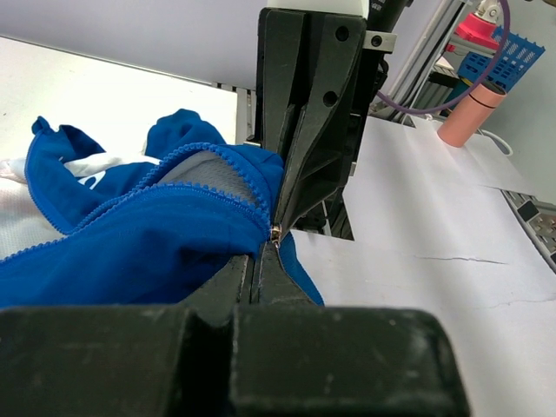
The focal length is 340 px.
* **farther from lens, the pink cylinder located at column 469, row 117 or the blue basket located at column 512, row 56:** blue basket
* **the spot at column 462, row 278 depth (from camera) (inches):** 19
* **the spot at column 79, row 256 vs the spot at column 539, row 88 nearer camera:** spot at column 79, row 256
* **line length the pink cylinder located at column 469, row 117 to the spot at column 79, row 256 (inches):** 31
